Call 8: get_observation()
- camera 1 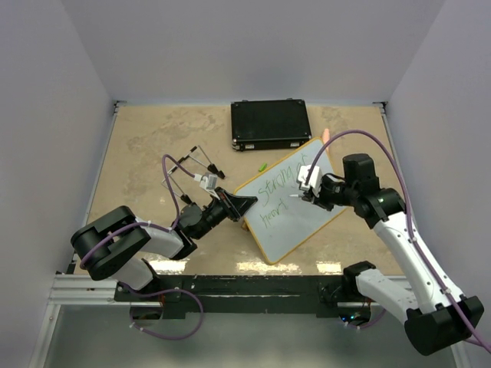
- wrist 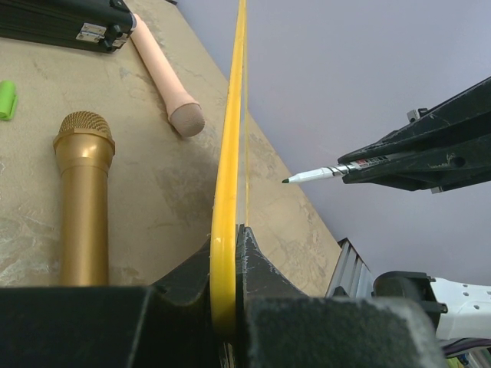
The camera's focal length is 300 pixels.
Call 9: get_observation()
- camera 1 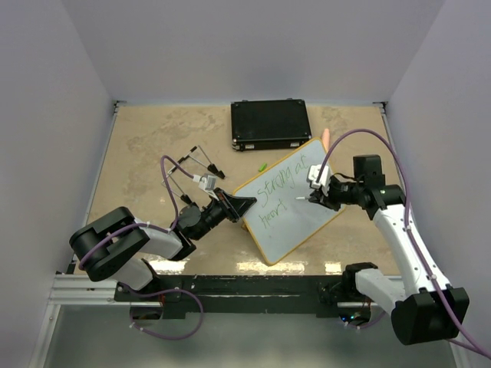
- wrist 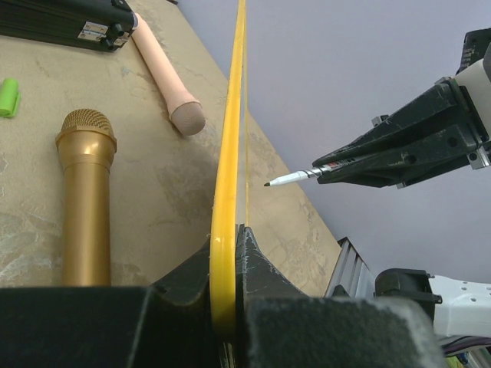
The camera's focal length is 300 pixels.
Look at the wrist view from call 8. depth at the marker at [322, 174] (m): 0.238
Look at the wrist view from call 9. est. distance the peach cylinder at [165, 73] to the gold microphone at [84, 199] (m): 0.275
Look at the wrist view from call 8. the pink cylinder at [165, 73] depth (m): 0.437
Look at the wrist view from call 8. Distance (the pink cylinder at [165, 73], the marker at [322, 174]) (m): 0.313
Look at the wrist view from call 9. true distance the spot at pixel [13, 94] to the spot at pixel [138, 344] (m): 0.308
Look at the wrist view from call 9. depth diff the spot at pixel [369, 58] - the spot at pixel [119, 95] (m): 0.232
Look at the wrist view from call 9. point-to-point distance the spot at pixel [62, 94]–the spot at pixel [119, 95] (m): 0.079
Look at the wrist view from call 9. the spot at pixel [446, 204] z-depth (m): 0.618
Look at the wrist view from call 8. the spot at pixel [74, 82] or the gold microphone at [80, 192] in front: gold microphone at [80, 192]
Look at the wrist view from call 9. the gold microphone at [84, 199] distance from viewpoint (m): 0.235
